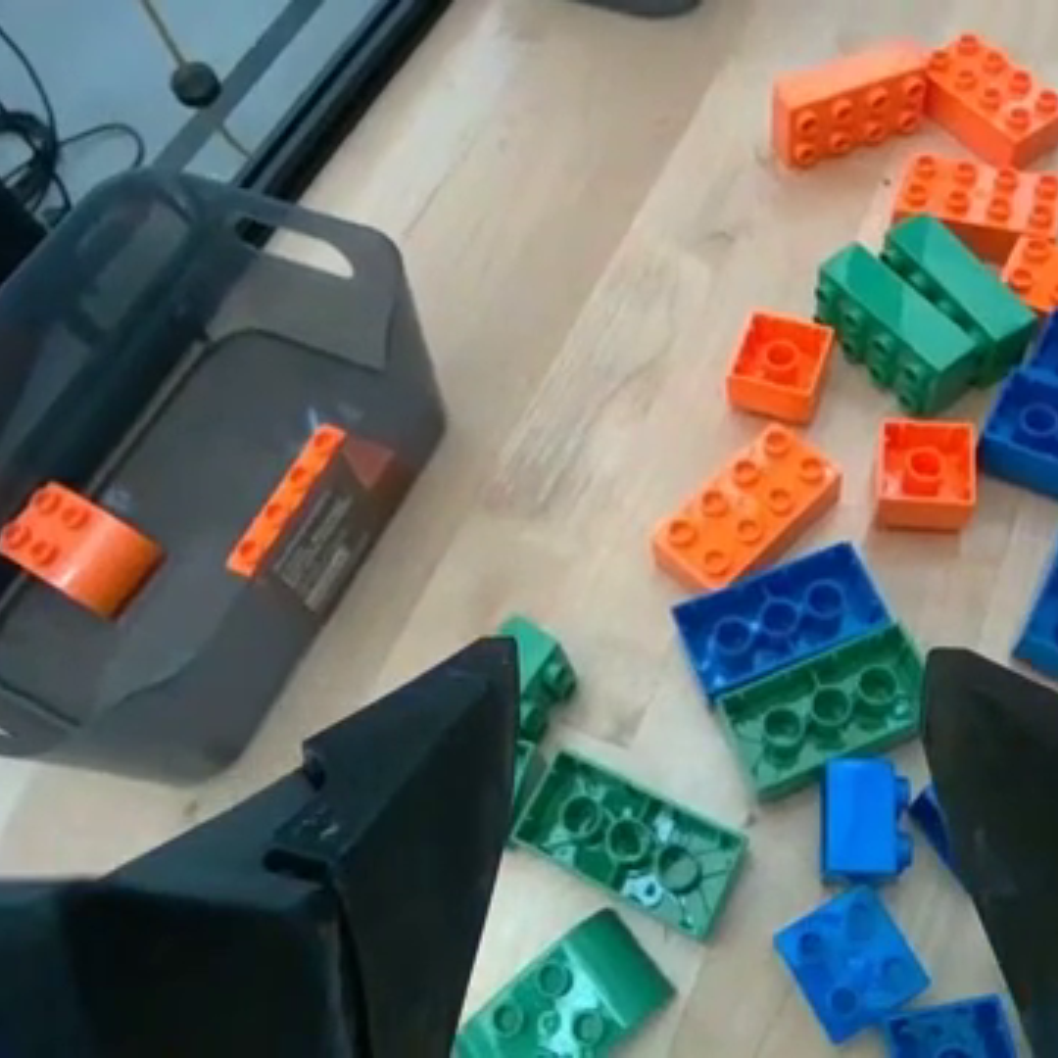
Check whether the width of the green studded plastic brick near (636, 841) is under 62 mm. Yes.
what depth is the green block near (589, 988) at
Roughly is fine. 275 mm.
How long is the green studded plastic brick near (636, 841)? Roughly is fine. 66 mm.
